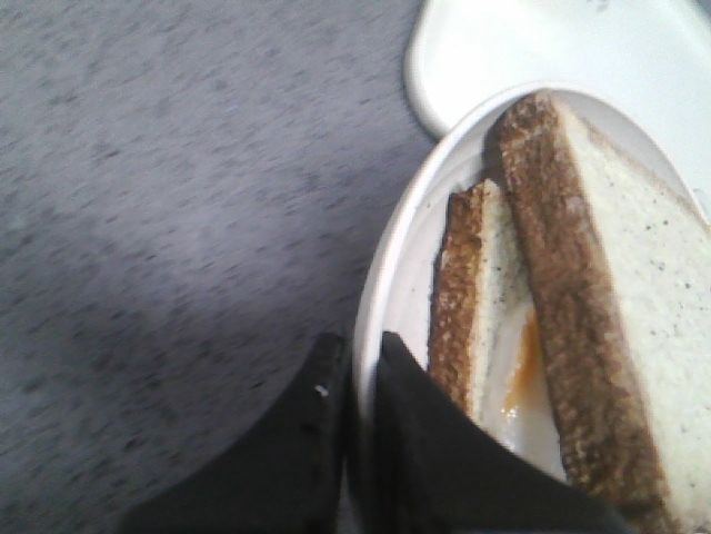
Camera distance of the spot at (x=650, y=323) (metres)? The spot at (x=650, y=323) sits about 0.144 metres away.
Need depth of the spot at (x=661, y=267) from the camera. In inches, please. Roughly 6.4 inches.
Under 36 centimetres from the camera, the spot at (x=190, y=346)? yes
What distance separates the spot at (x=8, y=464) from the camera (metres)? It's 0.145 metres away.
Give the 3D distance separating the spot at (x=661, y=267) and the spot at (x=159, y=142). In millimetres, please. Around 164 millimetres.
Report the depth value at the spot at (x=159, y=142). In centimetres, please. Somewhere near 18.6 centimetres.
